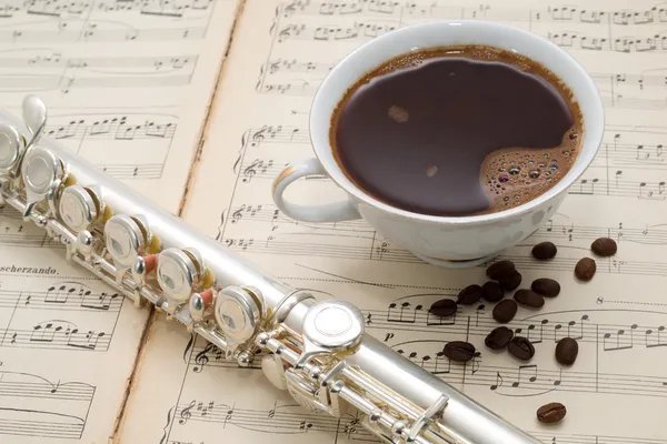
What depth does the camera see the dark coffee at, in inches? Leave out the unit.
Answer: 16.8
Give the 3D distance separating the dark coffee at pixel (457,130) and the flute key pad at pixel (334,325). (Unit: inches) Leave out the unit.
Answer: 3.2
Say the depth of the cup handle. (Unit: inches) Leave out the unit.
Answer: 16.8
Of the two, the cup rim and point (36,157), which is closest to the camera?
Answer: cup rim
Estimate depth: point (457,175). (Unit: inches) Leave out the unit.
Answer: 16.4
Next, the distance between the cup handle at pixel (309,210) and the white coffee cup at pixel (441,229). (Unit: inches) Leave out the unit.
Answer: 2.0
